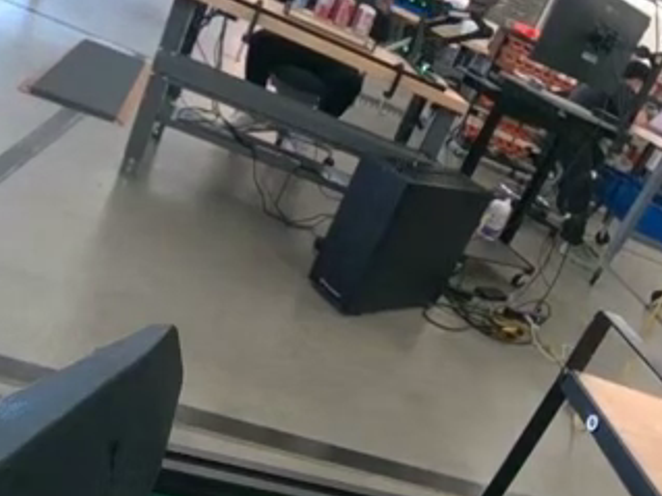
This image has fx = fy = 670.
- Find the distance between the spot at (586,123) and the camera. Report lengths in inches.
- 124.4 inches or so.
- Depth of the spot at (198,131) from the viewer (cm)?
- 294.3 centimeters, roughly.
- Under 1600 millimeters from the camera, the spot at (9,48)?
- No
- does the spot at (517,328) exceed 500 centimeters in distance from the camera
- No
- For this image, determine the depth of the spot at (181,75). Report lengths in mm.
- That's 2475 millimeters.
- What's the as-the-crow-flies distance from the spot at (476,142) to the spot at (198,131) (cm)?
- It's about 135.9 centimeters.
